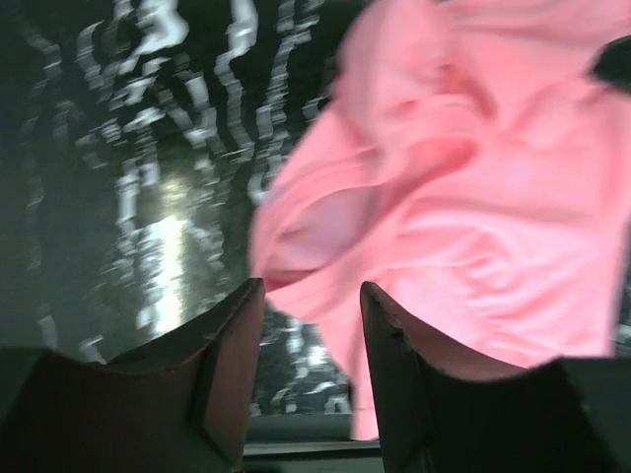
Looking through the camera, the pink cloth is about 28.6 centimeters away.
